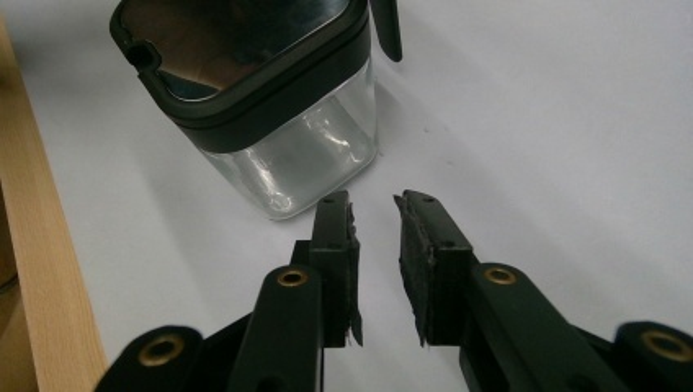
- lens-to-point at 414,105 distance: 196 mm.
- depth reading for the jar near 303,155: 137 mm.
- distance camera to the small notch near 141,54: 110 mm.
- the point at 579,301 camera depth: 144 mm.
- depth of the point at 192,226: 181 mm.
